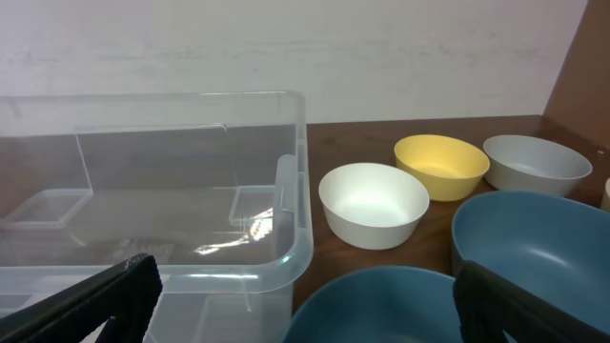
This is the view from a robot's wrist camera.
Q1. Relative to the container at (448,163), is the gripper positioned on the left or the right in this image?
A1. Left.

Q2. What camera-frame translation would place the container at (448,163) exactly where the dark blue round plastic bowl at (535,234) is (left/right, up/down, forward/back)? In centimeters, please.
A2. 3.1 centimeters to the right, 8.0 centimeters down, 13.2 centimeters back.

